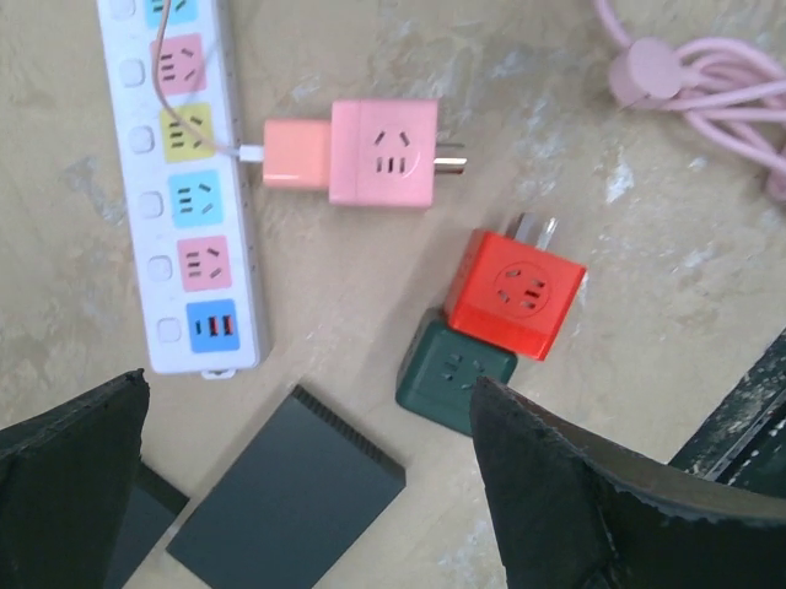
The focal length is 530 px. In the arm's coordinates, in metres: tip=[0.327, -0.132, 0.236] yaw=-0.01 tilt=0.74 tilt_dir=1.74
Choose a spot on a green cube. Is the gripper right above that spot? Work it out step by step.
Green cube: at (453, 374)
Where the gripper would land: (375, 297)
Offset right in the image: about 0.051 m
Offset up in the image: about -0.037 m
Image right, in the arm's axes = (cos(yaw), sin(yaw)) = (cos(-0.01), sin(-0.01)) = (1.000, -0.010)
Image up, in the arm's axes = (-sin(yaw), cos(yaw)) = (0.010, 1.000)
Move = offset right * image right + offset up * image up = 0.051 * (1.000, -0.010) + (-0.037) * (0.010, 1.000) = (0.051, -0.038) m
Target = tip + move = (0.327, -0.132) + (0.051, -0.038) = (0.378, -0.170) m
Length of the move = sqrt(0.051^2 + (-0.038)^2) = 0.064 m
Lined up (within 0.02 m)? 0.064 >= 0.02, so no
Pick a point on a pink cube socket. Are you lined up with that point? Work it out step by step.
Pink cube socket: at (383, 153)
Where the gripper would land: (375, 297)
Offset right in the image: about 0.009 m
Offset up in the image: about 0.088 m
Image right, in the arm's axes = (cos(yaw), sin(yaw)) = (cos(-0.01), sin(-0.01)) = (1.000, -0.010)
Image up, in the arm's axes = (-sin(yaw), cos(yaw)) = (0.010, 1.000)
Move = offset right * image right + offset up * image up = 0.009 * (1.000, -0.010) + 0.088 * (0.010, 1.000) = (0.010, 0.088) m
Target = tip + move = (0.327, -0.132) + (0.010, 0.088) = (0.337, -0.044) m
Length of the move = sqrt(0.010^2 + 0.088^2) = 0.089 m
Lined up (within 0.02 m)? 0.089 >= 0.02, so no
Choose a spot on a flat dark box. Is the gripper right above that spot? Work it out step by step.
Flat dark box: at (287, 503)
Where the gripper would land: (375, 297)
Offset right in the image: about -0.057 m
Offset up in the image: about -0.144 m
Image right, in the arm's axes = (cos(yaw), sin(yaw)) = (cos(-0.01), sin(-0.01)) = (1.000, -0.010)
Image up, in the arm's axes = (-sin(yaw), cos(yaw)) = (0.010, 1.000)
Move = offset right * image right + offset up * image up = -0.057 * (1.000, -0.010) + (-0.144) * (0.010, 1.000) = (-0.058, -0.143) m
Target = tip + move = (0.327, -0.132) + (-0.058, -0.143) = (0.269, -0.275) m
Length of the move = sqrt((-0.058)^2 + (-0.143)^2) = 0.154 m
Lined up (within 0.02 m)? 0.154 >= 0.02, so no
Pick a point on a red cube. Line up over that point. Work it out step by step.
Red cube: at (517, 292)
Where the gripper would land: (375, 297)
Offset right in the image: about 0.085 m
Offset up in the image: about 0.012 m
Image right, in the arm's axes = (cos(yaw), sin(yaw)) = (cos(-0.01), sin(-0.01)) = (1.000, -0.010)
Image up, in the arm's axes = (-sin(yaw), cos(yaw)) = (0.010, 1.000)
Move = offset right * image right + offset up * image up = 0.085 * (1.000, -0.010) + 0.012 * (0.010, 1.000) = (0.085, 0.011) m
Target = tip + move = (0.327, -0.132) + (0.085, 0.011) = (0.412, -0.121) m
Length of the move = sqrt(0.085^2 + 0.011^2) = 0.086 m
Lined up already (within 0.02 m)? 0.086 >= 0.02, so no
